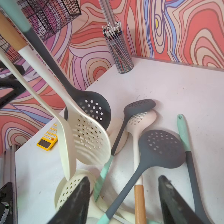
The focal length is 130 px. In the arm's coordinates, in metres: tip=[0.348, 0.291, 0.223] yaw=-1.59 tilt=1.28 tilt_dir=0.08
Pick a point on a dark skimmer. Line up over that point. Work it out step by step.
Dark skimmer: pixel (161, 149)
Spot straight below the gripper: (160, 223)
Error right in the image ~ 0.031 m
Error up in the image ~ 0.107 m
Image right, in the arm's axes = (cos(yaw), sin(yaw)) = (cos(-1.59), sin(-1.59)) = (-0.019, -1.000)
Image up, in the arm's axes = (-sin(yaw), cos(yaw)) = (1.000, -0.019)
Move = error right * image right + error up * image up = 0.031 * (-0.019, -1.000) + 0.107 * (1.000, -0.019) = (0.106, -0.033) m
New position = tip + move = (0.348, 0.291) + (0.106, -0.033) = (0.454, 0.258) m
Length of the move = sqrt(0.106**2 + (-0.033)**2) = 0.111 m
Lined up to begin with (within 0.02 m)? 0.111 >= 0.02, so no
